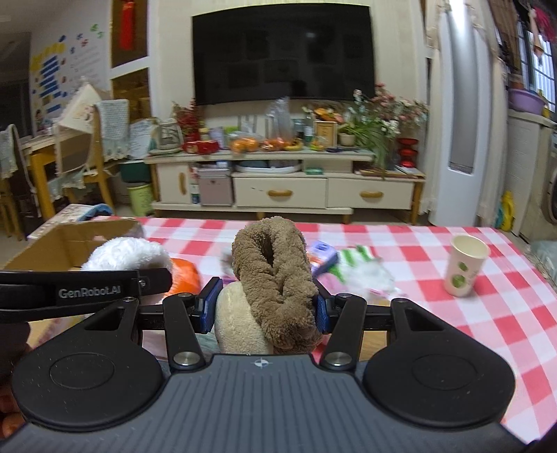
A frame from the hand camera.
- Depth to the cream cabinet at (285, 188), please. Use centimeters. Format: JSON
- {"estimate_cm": 142.5}
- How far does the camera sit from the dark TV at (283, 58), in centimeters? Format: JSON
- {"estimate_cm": 135.8}
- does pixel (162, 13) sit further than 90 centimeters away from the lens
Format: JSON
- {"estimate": true}
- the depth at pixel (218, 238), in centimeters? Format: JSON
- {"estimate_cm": 52.3}
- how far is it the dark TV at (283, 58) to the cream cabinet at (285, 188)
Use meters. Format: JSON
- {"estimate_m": 0.814}
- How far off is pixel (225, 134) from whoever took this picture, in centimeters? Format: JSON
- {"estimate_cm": 154.6}
